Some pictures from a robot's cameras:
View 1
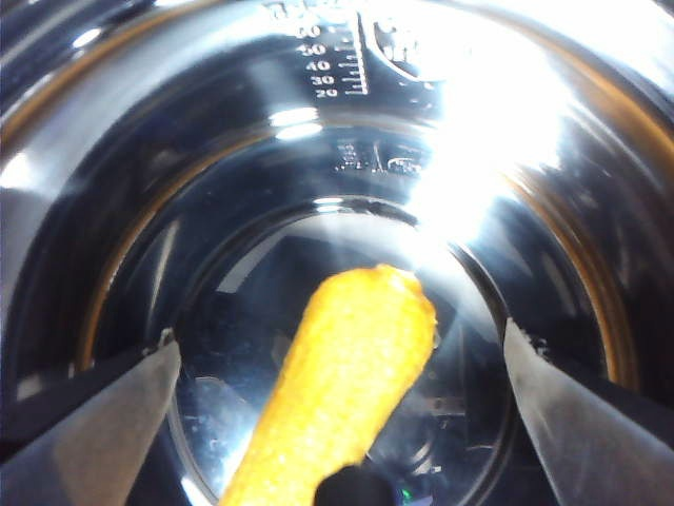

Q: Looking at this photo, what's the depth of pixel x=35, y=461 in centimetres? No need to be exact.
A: 6 cm.
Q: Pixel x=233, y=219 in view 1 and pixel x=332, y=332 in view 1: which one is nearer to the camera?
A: Pixel x=332, y=332 in view 1.
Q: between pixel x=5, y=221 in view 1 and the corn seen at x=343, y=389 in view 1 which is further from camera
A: The corn seen at x=343, y=389 in view 1.
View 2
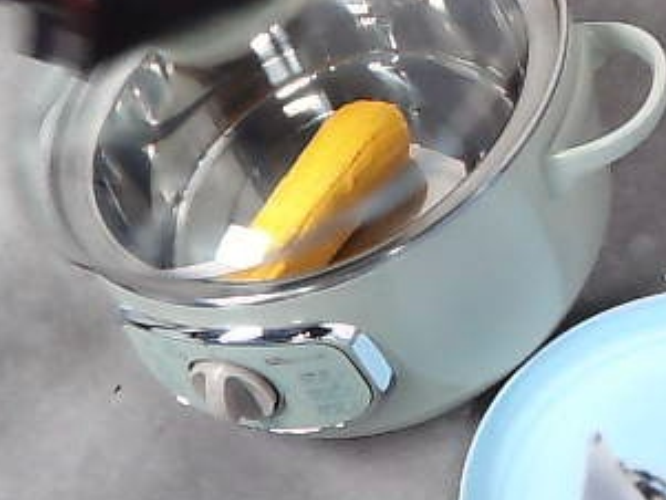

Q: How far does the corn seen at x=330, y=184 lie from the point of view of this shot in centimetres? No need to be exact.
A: 47 cm.
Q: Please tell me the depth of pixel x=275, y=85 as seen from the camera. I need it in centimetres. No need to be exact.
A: 53 cm.
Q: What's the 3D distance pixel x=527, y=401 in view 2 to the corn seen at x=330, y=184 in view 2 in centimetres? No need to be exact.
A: 13 cm.
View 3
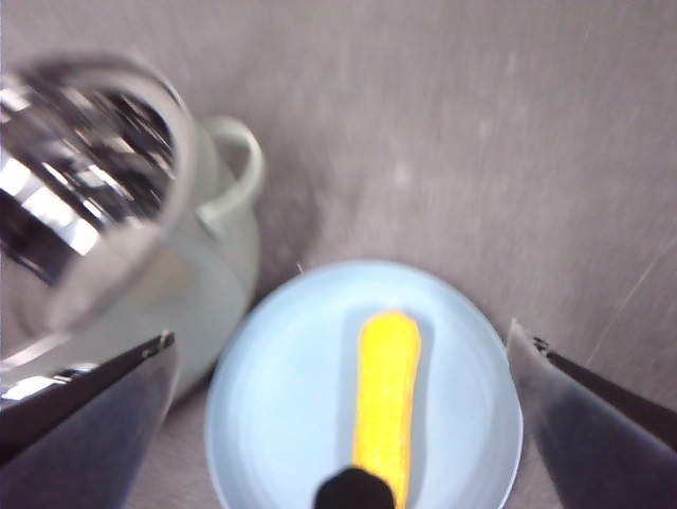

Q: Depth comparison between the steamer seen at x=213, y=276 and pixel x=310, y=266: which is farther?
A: Pixel x=310, y=266.
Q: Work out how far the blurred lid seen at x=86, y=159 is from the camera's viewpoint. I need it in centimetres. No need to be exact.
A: 37 cm.
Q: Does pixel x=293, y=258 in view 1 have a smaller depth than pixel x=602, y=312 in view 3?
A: Yes.
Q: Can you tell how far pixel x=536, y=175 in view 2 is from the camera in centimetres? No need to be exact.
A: 39 cm.
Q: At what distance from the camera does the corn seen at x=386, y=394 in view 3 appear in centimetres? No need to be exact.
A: 29 cm.
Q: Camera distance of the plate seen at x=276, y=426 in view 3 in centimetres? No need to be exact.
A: 33 cm.
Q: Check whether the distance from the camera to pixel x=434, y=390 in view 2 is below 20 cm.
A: No.
